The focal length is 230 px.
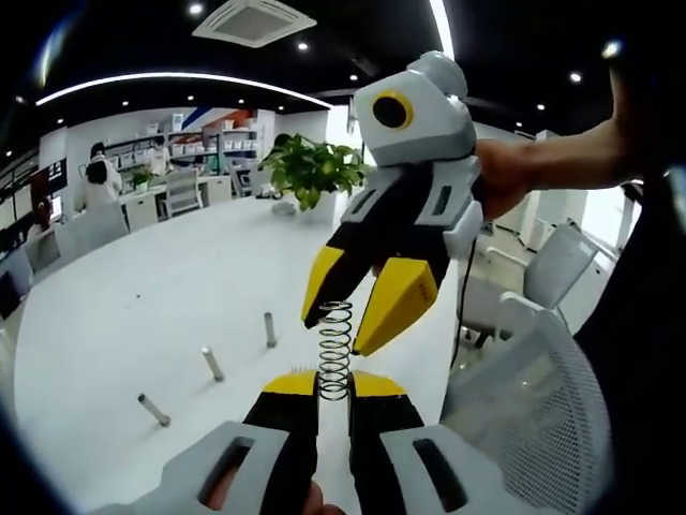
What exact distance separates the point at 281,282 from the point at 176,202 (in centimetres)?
276.6

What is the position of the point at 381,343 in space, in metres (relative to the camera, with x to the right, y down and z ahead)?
(0.020, 0.035, 0.098)

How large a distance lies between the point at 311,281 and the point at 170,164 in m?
4.882

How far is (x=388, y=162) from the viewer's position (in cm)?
15.5

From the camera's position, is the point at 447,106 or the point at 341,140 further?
the point at 341,140

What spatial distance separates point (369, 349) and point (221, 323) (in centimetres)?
32.8

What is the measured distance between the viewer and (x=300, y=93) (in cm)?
422.7

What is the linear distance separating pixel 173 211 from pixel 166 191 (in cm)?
28.5

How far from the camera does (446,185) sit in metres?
0.114

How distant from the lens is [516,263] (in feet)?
3.394

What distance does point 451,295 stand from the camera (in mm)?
466

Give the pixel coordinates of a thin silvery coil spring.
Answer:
(336,346)

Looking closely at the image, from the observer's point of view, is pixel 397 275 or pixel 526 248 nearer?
pixel 397 275

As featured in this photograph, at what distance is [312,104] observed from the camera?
17.220ft

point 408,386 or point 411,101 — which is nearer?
point 411,101

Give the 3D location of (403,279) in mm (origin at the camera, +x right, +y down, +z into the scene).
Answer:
(29, 5, 96)

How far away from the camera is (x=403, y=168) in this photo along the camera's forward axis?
0.146 meters

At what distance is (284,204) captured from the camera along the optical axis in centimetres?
94.5
